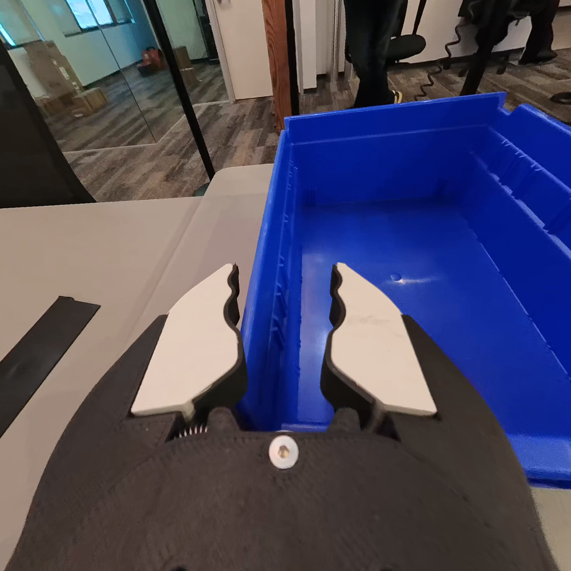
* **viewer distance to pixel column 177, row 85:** 1186 mm
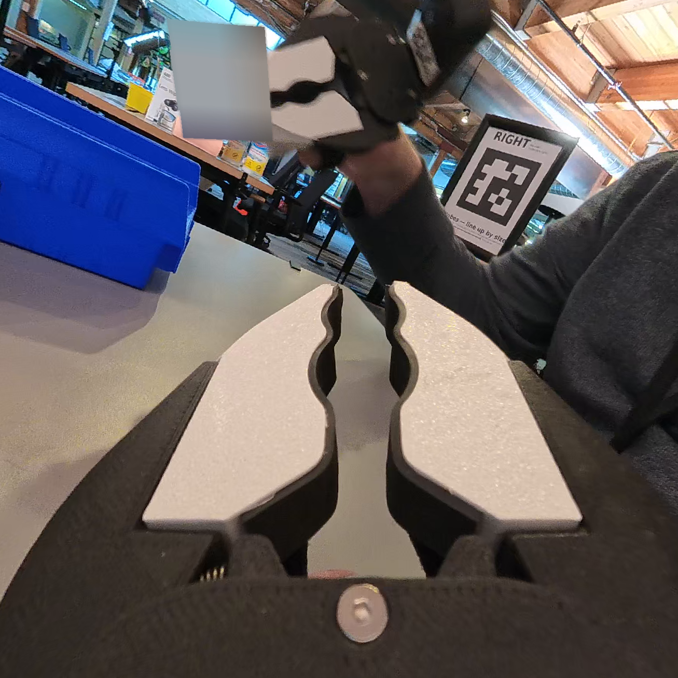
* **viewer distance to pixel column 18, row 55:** 4455 mm
